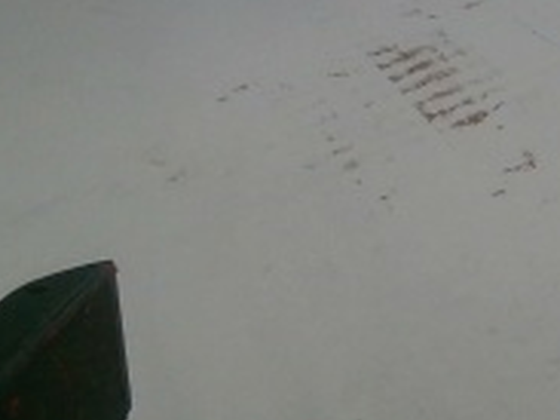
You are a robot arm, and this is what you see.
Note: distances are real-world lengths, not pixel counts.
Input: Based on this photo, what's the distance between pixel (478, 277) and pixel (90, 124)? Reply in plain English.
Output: The segment joining pixel (478, 277) and pixel (90, 124) has a length of 228 millimetres.
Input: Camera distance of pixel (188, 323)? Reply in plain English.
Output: Along the camera's viewing axis, pixel (188, 323) is 260 millimetres out.
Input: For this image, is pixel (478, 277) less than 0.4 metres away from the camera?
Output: Yep.
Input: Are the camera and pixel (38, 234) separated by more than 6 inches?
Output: Yep.
